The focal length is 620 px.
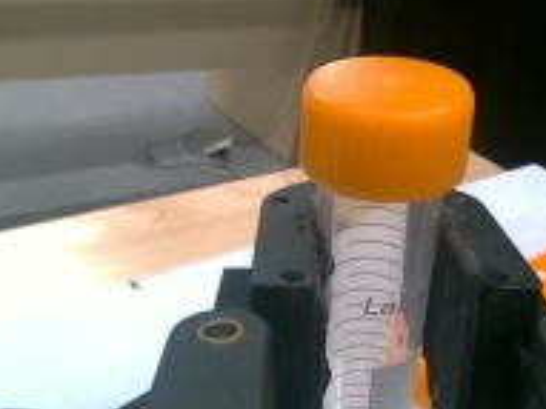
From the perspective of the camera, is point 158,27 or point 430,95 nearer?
point 430,95

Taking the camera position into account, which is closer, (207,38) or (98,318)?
(98,318)

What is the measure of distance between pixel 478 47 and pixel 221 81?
110.3 centimetres

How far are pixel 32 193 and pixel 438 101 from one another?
1713 millimetres

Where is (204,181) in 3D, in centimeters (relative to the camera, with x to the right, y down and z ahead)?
(-19.7, -6.6, 183.2)

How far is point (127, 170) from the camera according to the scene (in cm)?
184.8

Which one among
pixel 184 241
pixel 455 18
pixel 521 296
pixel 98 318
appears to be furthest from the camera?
pixel 455 18

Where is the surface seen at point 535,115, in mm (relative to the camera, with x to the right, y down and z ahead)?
(527, -177, 1222)

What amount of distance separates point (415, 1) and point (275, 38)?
1.698 ft

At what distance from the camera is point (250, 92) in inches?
81.99

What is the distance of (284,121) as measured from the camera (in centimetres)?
196.8

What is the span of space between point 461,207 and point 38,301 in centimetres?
29.2

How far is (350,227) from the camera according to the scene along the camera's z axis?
0.283 ft

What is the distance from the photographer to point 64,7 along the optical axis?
4.698 feet

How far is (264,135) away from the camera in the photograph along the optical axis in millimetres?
2066

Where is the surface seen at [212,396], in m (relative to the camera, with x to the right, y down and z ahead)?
(-0.006, 0.019, 0.062)

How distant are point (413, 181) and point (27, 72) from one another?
152.7 cm

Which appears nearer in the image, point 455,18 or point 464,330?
point 464,330

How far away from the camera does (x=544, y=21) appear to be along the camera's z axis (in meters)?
1.179

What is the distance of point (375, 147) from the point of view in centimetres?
7.9

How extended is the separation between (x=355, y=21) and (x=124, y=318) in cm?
159.9

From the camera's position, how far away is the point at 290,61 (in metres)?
1.871

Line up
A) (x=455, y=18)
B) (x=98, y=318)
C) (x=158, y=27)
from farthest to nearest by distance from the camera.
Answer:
(x=158, y=27) > (x=455, y=18) > (x=98, y=318)
